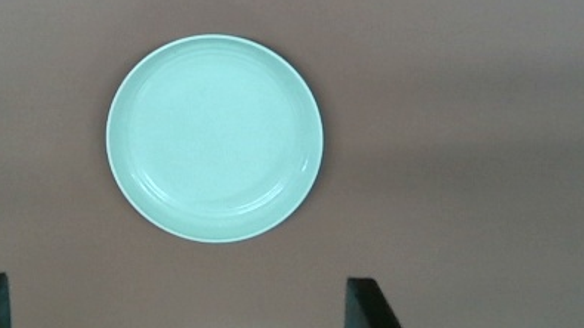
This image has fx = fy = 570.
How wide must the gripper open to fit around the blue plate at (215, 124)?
19.8 cm

